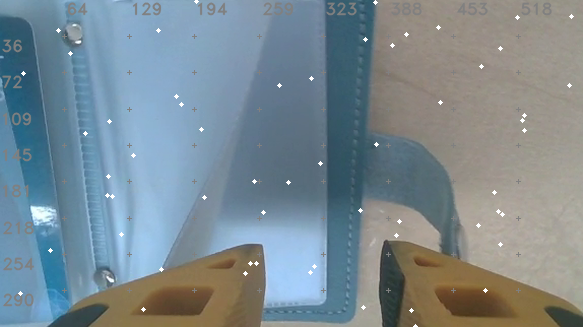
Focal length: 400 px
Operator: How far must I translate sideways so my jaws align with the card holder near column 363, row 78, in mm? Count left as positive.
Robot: -10
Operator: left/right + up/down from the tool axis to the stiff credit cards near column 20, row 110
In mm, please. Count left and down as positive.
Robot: [79, -28]
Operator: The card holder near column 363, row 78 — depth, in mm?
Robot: 112
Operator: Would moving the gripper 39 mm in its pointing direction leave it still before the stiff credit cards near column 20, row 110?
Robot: No.
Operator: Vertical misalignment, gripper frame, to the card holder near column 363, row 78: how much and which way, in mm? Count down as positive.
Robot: -32
